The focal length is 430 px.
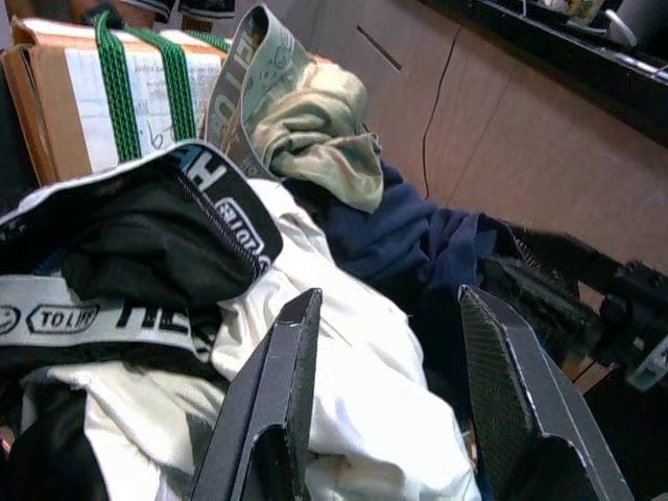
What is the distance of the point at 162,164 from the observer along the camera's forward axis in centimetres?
20.1

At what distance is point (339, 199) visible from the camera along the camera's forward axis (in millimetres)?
268

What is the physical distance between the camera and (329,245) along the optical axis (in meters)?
0.266

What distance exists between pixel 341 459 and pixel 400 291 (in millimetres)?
144

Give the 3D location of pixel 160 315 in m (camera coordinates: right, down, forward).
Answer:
(-0.075, 0.028, 0.176)

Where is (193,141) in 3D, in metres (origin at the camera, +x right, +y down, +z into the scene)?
(-0.072, -0.053, 0.207)

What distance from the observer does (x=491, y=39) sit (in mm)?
813

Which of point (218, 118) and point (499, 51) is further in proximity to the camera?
point (499, 51)

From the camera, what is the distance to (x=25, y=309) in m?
0.176

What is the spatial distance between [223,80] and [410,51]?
2.841 feet

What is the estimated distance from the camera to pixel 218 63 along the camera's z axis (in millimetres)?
297

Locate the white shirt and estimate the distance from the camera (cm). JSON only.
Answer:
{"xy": [355, 397], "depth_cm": 18.5}

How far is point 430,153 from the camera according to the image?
944mm

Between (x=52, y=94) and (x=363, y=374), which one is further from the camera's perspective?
(x=52, y=94)

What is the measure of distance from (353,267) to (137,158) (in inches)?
6.24

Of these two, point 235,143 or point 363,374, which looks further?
point 235,143

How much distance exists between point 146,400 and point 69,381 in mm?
31

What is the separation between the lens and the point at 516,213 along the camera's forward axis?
2.449 feet
